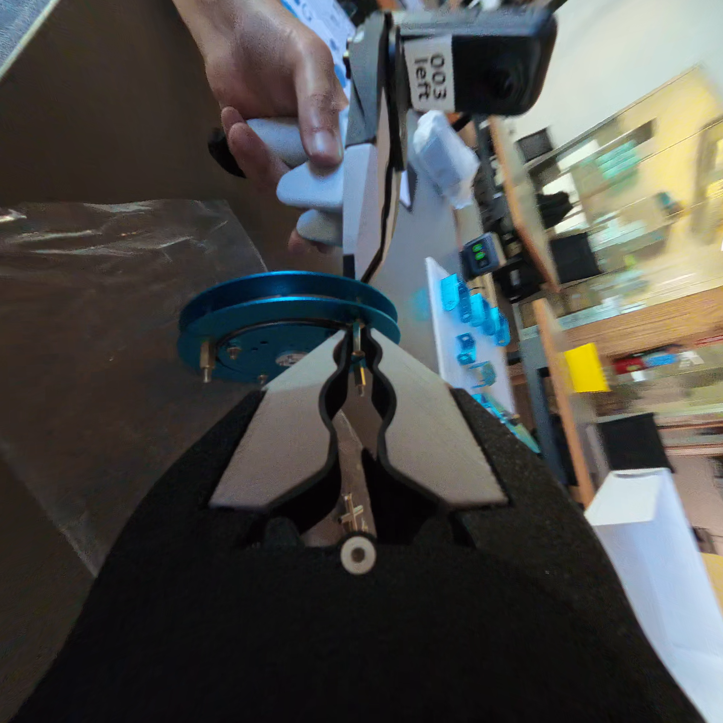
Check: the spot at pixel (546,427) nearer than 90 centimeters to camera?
no
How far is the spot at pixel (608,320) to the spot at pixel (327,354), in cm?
279.4 centimeters
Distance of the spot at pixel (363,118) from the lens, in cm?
14.3 centimeters
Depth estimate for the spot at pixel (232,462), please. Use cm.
7.2 centimeters
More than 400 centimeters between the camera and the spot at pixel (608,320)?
no
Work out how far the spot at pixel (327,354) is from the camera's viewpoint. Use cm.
11.2 centimeters
